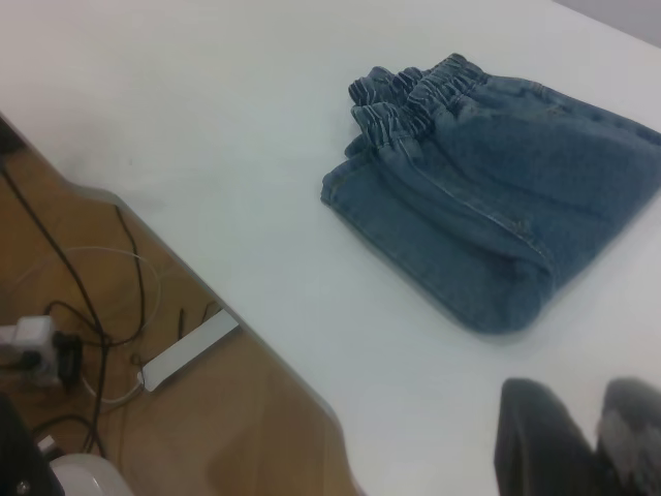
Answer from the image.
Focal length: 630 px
**Question:** At what distance from the camera does the spot at pixel (144, 265) appear? A rough figure will do. Write numbers in words.
**Answer:** One thousand six hundred thirteen millimetres

**Question:** Taking depth into account, what's the distance between the white power strip @ (191, 349) and the spot at pixel (263, 127)? A rough figure will do. Write numbers in words.
**Answer:** Eight hundred ninety-four millimetres

**Question:** Q: distance between the spot at pixel (440, 390) and the spot at pixel (93, 386)? A rough figure will do. Write numbers in words.
**Answer:** One thousand one hundred thirty-seven millimetres

**Question:** Which one is more distant from the lens: the spot at pixel (93, 386) or the spot at pixel (440, 390)?
**Answer:** The spot at pixel (93, 386)

**Question:** Find the real distance, not the image one, between the spot at pixel (144, 265) and the spot at pixel (126, 283). A rough figure will do. Write numbers in words.
**Answer:** Sixty-five millimetres

**Question:** I'm trying to tell which is farther from the camera, the white power strip @ (191, 349) or the spot at pixel (517, 24).
**Answer:** The white power strip @ (191, 349)

**Question:** From the camera's point of view, is the spot at pixel (499, 162) more than 200 millimetres away? Yes or no?
**Answer:** Yes

**Question:** Does the spot at pixel (263, 127) fall at a range of less than 1000 millimetres from the camera? Yes or no?
**Answer:** Yes

